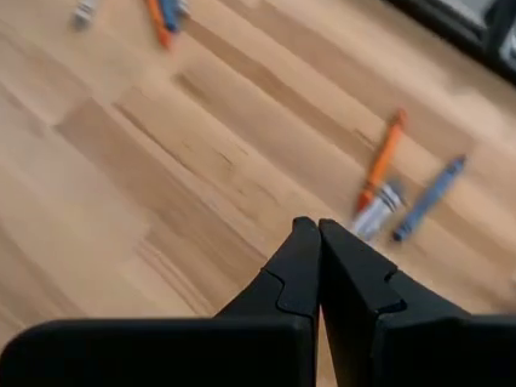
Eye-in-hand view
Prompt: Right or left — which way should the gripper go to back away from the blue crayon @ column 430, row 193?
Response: Left.

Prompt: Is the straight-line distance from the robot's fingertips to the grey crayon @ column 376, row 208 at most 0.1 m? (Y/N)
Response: N.

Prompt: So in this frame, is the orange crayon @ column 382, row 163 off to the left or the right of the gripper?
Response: Right.

